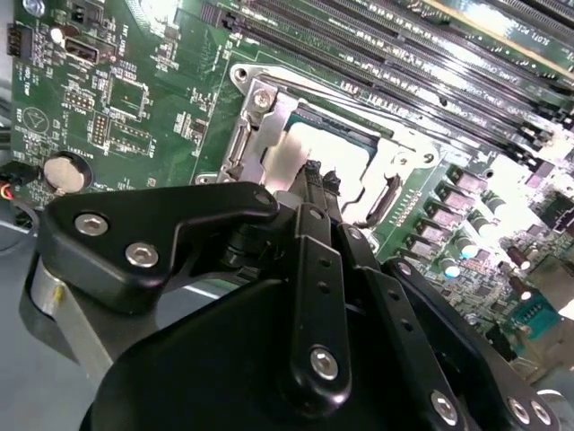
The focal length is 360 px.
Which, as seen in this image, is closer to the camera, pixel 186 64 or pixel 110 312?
pixel 110 312

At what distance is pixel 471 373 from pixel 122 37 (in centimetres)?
17.3

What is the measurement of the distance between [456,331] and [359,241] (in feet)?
0.130

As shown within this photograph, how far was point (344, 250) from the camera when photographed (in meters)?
0.113

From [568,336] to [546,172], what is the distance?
0.102m

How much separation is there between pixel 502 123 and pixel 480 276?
0.291 ft

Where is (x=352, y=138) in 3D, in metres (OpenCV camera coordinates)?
(0.030, -0.034, 0.160)

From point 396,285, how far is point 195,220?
5.7 centimetres

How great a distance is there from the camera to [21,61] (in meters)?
0.156

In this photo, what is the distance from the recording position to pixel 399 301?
9.1 centimetres

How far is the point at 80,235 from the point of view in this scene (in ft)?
0.223

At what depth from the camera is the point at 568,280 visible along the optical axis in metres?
0.176

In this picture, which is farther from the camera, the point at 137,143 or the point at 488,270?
the point at 488,270

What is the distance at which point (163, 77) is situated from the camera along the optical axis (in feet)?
0.512

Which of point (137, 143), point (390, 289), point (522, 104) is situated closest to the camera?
point (390, 289)

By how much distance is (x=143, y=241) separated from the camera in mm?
74

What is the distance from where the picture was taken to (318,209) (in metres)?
0.126

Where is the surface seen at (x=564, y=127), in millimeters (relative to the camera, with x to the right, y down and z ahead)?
(113, -35, 142)

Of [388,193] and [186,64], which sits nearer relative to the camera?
[186,64]

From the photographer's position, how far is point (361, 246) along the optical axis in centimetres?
11.9

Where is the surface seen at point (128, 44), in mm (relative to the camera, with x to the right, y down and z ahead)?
(-67, -72, 150)

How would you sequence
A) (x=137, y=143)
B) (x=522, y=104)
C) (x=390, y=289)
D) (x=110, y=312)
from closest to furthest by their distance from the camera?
(x=110, y=312)
(x=390, y=289)
(x=522, y=104)
(x=137, y=143)

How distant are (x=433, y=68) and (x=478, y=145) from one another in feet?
0.140
